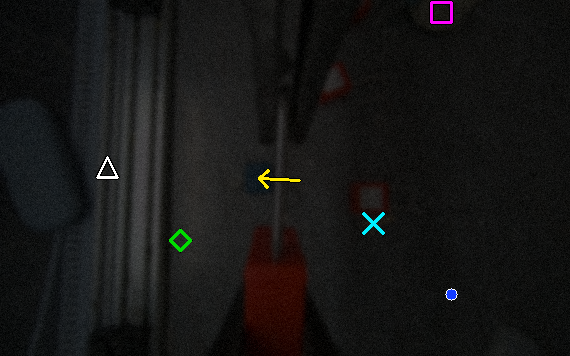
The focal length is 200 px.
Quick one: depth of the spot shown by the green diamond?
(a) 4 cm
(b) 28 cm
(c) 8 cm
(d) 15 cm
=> (b) 28 cm
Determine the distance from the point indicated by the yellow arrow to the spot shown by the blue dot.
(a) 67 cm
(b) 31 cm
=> (b) 31 cm
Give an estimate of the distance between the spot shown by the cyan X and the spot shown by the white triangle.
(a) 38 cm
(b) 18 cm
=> (a) 38 cm
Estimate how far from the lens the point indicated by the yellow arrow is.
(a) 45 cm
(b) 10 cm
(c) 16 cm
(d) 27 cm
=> (d) 27 cm
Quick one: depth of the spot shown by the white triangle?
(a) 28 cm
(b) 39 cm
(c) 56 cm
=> (a) 28 cm
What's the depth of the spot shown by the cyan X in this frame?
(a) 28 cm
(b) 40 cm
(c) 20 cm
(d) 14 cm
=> (a) 28 cm
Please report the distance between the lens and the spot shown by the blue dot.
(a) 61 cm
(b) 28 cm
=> (b) 28 cm
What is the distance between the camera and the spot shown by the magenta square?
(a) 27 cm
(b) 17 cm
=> (a) 27 cm
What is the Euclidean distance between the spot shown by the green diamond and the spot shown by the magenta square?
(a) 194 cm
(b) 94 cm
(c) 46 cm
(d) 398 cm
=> (c) 46 cm
